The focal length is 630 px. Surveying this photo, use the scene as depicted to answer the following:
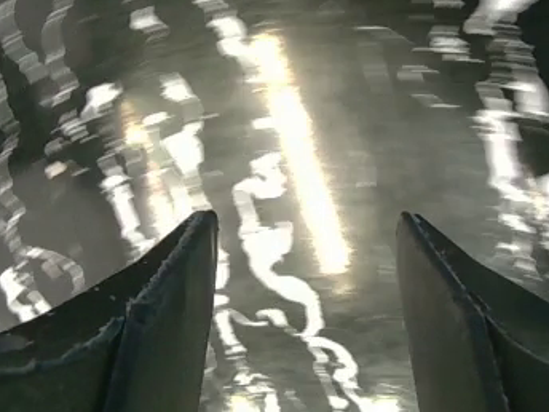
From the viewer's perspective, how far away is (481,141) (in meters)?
0.251

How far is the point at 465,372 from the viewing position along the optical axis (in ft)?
0.287

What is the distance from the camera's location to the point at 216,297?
1.104 ft

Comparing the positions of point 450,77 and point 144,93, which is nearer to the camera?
point 450,77

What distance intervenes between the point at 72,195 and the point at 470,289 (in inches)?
11.07

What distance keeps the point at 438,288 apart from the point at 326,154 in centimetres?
17.9

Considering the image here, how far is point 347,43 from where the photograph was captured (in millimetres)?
253

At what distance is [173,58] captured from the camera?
11.17 inches

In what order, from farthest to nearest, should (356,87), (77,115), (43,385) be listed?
(77,115), (356,87), (43,385)

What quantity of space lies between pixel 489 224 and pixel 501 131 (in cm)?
4.2

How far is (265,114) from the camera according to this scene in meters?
0.280

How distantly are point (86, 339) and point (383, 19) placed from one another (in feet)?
0.655

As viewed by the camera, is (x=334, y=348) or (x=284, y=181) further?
(x=334, y=348)

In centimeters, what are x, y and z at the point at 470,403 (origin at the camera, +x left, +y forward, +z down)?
(-2.6, 8.5, 2.6)

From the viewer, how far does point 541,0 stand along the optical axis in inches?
8.66

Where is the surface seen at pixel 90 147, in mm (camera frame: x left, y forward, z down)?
(93, 322, -30)

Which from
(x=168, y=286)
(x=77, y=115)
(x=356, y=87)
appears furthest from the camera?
(x=77, y=115)

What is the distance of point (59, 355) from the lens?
0.232 ft

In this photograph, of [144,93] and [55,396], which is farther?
[144,93]

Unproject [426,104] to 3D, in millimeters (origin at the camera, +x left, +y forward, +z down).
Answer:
(-63, 252, -42)

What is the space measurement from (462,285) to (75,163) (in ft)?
0.884

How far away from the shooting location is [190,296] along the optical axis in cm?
11.9

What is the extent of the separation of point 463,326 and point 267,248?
226 mm
